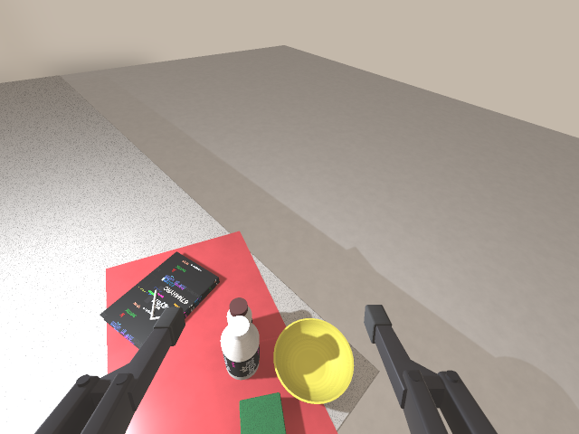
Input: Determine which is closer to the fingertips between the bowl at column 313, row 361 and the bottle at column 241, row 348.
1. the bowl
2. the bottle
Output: 2.
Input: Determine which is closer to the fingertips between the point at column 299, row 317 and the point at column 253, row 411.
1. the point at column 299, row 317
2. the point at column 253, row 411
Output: 2.
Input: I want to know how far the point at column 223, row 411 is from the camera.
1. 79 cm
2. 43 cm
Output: 2.
